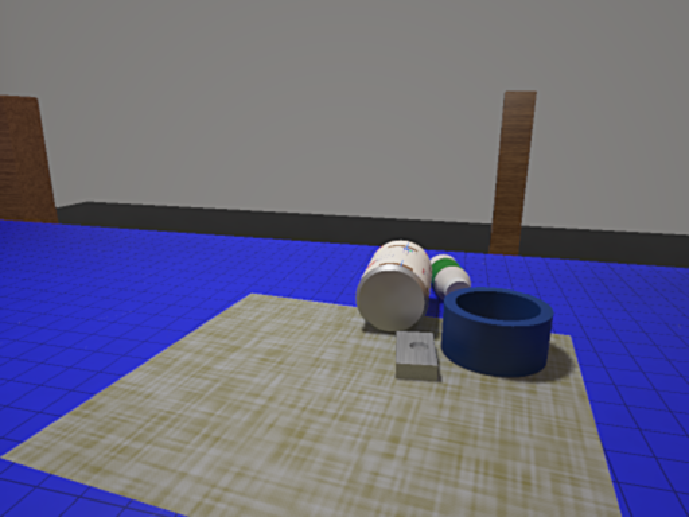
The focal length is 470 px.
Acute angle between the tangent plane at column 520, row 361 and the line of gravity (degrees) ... 0
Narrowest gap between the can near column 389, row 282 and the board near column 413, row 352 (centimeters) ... 1.9
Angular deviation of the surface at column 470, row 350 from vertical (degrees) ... 0
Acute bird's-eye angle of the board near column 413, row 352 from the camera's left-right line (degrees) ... 83
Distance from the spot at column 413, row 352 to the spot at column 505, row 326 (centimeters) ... 8.1
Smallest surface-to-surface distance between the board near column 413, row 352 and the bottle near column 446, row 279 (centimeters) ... 9.8
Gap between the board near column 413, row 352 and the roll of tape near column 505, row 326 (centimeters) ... 0.8
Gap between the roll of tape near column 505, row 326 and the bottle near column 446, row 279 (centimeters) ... 5.3
